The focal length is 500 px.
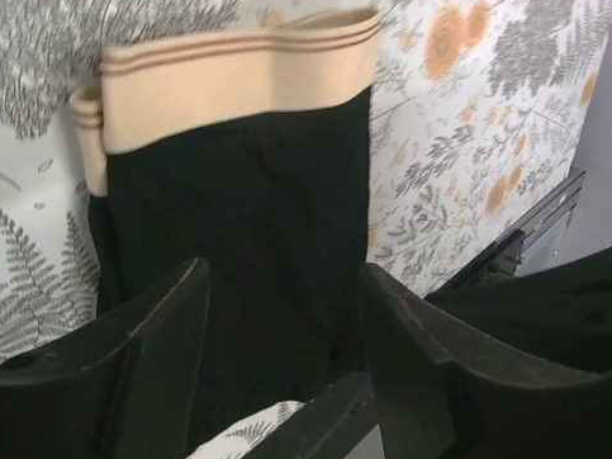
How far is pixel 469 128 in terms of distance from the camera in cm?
39.7

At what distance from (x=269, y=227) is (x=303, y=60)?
8.2 centimetres

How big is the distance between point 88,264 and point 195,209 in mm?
48

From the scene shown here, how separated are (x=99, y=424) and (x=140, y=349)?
0.062 ft

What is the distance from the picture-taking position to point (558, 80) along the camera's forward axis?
50.5 cm

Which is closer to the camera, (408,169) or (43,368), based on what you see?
(43,368)

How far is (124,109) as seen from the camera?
0.16m

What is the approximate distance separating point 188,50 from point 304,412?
290 mm

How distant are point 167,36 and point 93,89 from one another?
36 millimetres

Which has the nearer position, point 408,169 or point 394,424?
point 394,424

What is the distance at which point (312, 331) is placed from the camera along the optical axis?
0.30m

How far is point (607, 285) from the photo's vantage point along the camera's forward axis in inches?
8.93

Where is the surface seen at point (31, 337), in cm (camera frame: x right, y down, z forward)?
(-10.6, 4.2, 18.7)

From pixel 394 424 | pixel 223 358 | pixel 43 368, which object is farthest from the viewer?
pixel 223 358

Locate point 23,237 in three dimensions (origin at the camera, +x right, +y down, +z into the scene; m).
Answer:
(-0.099, 0.003, 0.170)

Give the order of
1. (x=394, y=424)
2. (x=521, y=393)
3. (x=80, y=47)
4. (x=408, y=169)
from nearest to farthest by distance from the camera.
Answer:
(x=521, y=393) → (x=394, y=424) → (x=80, y=47) → (x=408, y=169)

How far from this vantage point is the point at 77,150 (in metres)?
0.17

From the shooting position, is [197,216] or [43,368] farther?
[197,216]

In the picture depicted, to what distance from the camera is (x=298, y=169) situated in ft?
0.78

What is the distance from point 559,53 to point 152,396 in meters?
0.52

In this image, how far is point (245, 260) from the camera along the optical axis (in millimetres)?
244

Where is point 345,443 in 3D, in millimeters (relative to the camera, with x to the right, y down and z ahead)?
(35, 194, 459)

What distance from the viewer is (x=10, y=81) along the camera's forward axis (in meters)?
0.15
